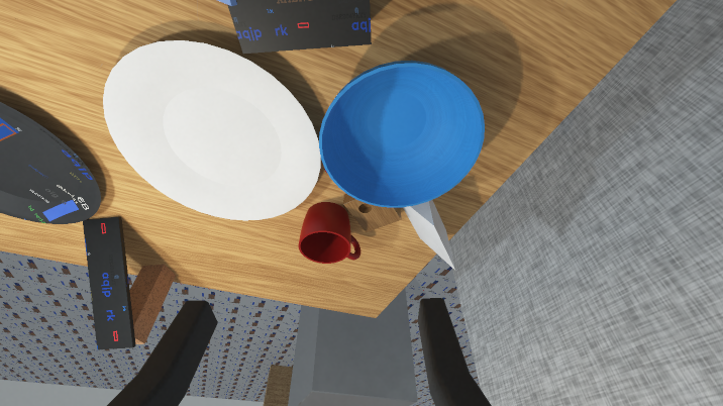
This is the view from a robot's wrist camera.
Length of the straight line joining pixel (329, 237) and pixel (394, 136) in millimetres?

199 mm

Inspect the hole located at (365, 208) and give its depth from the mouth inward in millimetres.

11 mm

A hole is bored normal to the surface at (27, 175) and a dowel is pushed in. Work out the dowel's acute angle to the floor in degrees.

90°

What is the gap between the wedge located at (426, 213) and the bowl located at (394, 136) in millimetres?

22 mm

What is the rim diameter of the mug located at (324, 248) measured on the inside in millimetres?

70 mm

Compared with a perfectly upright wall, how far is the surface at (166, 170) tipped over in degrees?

69°

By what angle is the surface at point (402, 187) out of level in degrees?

61°

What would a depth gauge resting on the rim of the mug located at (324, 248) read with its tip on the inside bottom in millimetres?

60 mm

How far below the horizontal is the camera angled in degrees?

47°

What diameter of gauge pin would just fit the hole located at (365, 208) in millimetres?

19 mm

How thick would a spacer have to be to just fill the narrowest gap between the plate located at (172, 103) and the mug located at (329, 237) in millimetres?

23 mm

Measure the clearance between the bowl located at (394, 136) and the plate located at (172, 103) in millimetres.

19 mm

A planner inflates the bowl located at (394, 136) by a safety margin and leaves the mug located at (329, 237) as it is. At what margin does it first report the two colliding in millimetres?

65 mm

